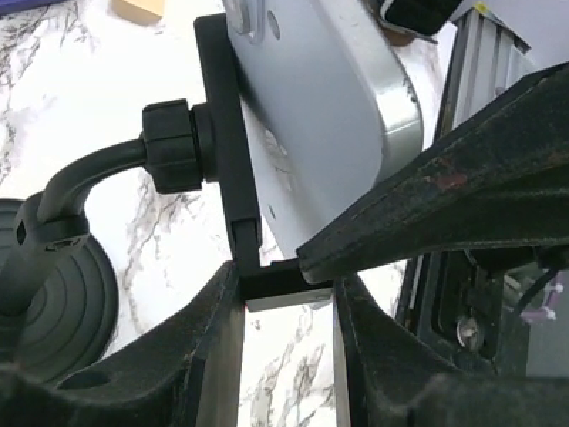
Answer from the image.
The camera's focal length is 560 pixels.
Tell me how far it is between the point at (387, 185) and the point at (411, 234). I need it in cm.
roughly 1.4 cm

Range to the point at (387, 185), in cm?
Approximately 9.1 cm.

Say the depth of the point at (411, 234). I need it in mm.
Approximately 101 mm.

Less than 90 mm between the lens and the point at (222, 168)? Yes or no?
no

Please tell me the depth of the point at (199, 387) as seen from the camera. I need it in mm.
That's 82 mm.

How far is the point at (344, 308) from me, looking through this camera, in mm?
The depth is 109 mm.

